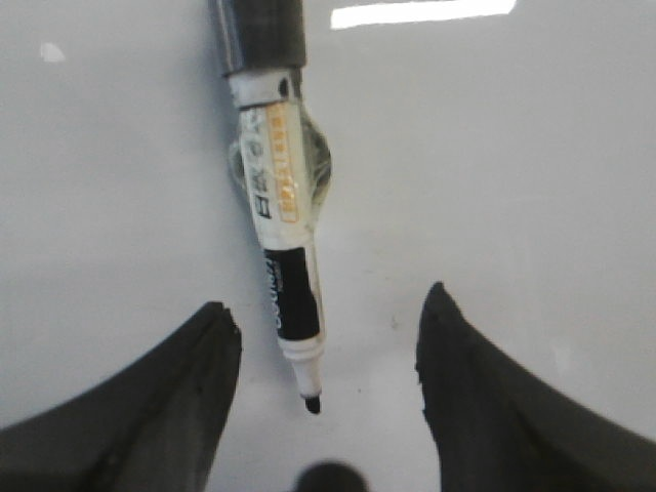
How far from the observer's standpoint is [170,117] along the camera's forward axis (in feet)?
0.511

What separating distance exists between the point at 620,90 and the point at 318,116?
0.313ft

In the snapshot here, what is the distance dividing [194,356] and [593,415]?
0.219ft

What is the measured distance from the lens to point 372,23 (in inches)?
5.90

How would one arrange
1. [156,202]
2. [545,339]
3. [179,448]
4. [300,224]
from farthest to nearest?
[545,339] > [156,202] > [300,224] > [179,448]

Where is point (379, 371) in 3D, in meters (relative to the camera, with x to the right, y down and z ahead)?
(0.019, 0.056, 0.190)

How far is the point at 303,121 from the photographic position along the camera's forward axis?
5.51 inches

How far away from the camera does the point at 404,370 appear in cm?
19.0

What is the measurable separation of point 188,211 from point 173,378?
3.53 inches

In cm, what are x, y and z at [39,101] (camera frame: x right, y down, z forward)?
(-8.7, -3.6, 15.2)

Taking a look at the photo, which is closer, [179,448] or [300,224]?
[179,448]

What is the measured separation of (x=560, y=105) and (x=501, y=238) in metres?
0.047

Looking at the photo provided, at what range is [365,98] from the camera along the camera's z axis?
15.7cm

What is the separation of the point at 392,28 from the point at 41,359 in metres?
0.165

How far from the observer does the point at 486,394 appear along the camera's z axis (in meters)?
0.084

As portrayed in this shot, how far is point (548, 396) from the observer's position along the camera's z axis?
79mm

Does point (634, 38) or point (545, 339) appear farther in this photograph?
point (545, 339)

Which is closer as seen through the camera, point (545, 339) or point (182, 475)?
point (182, 475)

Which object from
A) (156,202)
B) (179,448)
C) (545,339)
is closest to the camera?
(179,448)

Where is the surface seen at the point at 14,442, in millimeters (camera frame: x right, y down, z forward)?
(-40, 28, 65)

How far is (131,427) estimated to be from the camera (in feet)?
0.225

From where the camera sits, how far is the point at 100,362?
0.183 metres

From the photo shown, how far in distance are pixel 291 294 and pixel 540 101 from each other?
9.8 centimetres
